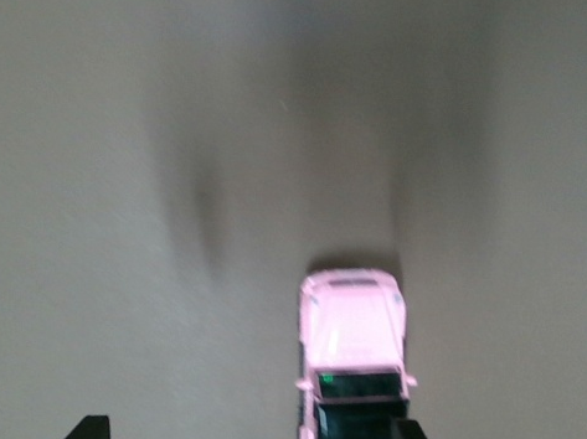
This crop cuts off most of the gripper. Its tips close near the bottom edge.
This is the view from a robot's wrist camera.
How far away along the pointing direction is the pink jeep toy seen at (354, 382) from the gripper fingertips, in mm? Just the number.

56

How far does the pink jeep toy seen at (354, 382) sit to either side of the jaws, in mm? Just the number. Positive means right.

42

